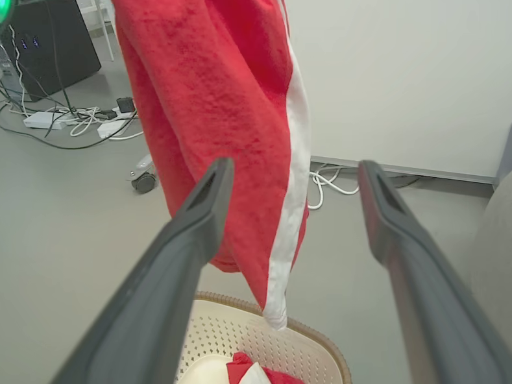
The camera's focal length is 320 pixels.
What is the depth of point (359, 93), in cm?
73.1
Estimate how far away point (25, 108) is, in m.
1.536
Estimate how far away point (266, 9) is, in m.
0.173
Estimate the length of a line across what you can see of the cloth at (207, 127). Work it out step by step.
True size ≈ 9.8 cm
Edges: (145, 137), (307, 113)
Size in the image = √((307 − 145)² + (137 − 113)²) = 164 px
